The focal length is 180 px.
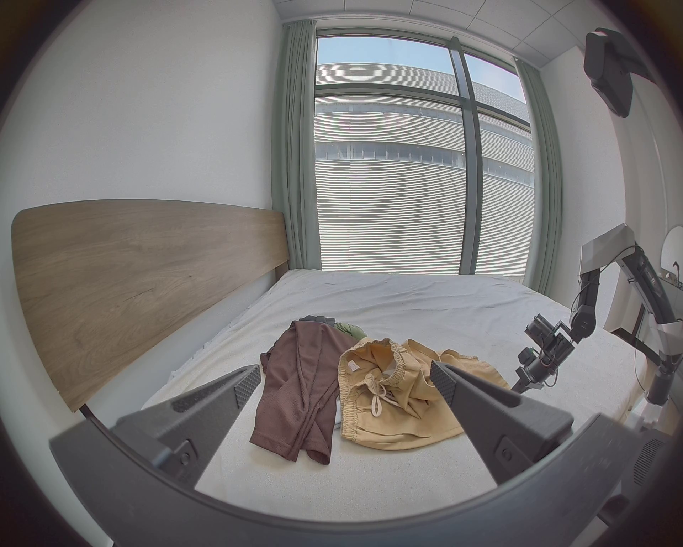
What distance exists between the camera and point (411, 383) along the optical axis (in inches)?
13.61

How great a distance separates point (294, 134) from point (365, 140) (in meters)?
0.59

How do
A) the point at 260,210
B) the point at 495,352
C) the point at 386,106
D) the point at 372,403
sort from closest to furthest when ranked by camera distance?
the point at 372,403
the point at 495,352
the point at 260,210
the point at 386,106

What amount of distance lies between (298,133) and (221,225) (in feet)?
3.31

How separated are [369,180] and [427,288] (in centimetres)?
97.2

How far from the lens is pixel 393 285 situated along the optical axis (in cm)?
116.4

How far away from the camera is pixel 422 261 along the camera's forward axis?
1572 mm

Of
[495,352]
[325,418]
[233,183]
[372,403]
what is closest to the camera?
[325,418]

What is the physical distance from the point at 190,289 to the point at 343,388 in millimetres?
565

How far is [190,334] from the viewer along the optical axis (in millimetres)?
499

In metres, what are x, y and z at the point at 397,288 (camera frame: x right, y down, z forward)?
(0.349, 0.093, 1.108)

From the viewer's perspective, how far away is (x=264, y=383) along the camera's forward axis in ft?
1.29

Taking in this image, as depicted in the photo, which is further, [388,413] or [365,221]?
[365,221]

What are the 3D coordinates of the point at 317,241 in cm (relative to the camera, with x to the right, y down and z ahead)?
(-19.0, -25.5, 145.8)

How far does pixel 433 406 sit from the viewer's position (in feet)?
1.07

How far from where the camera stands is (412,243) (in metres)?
1.54

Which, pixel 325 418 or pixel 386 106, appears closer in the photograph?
pixel 325 418

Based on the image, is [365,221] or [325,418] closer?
[325,418]

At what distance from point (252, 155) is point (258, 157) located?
0.254 feet

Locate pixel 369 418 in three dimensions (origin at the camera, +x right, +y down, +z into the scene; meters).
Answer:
(0.058, 0.300, 0.318)

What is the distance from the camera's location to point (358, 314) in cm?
78.7

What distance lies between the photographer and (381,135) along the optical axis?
131.6 centimetres

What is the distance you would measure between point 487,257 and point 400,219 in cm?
91.1
